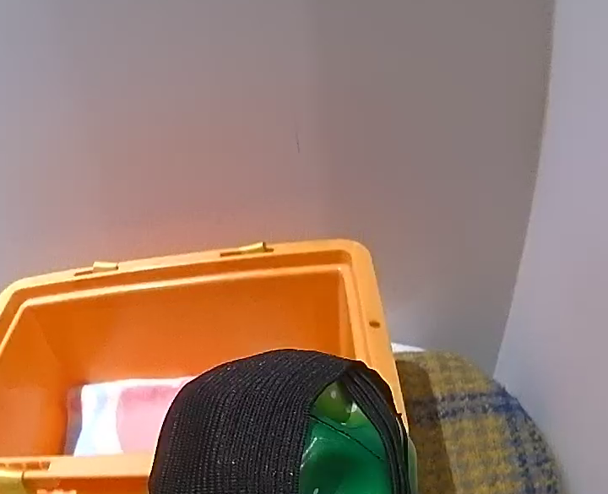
**the depth at the point at (x=479, y=421)?
a: 25.1 inches
b: 15.9 inches
c: 10.1 inches
d: 39.6 inches**
b

**Roughly how far is the point at (x=479, y=421) from the point at (x=83, y=52) in the actual scene?
a: 28.6 inches
b: 18.3 inches
c: 44.8 inches**
b

**i need the depth for the point at (x=554, y=156)
a: 15.5 inches
b: 31.4 inches**
a

**Please tell me the depth of the point at (x=212, y=339) as seen from the camera.
a: 11.8 inches
b: 16.8 inches**
b

